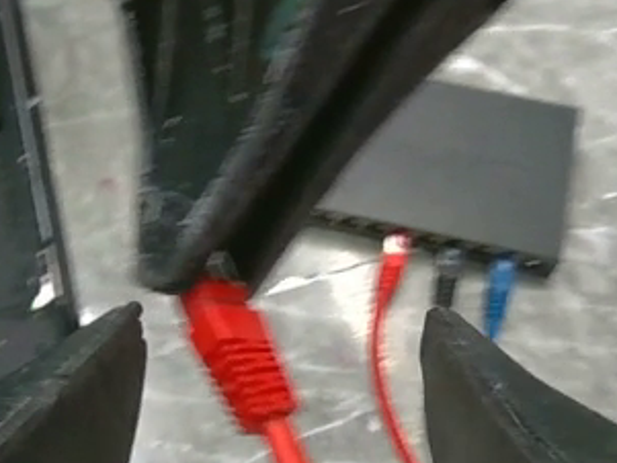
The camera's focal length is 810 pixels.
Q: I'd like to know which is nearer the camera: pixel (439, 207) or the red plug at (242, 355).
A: The red plug at (242, 355)
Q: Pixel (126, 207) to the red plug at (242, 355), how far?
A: 0.349 m
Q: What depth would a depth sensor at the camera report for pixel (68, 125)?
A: 0.496 m
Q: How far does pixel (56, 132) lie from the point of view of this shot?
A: 0.495 m
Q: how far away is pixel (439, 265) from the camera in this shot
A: 0.439 m
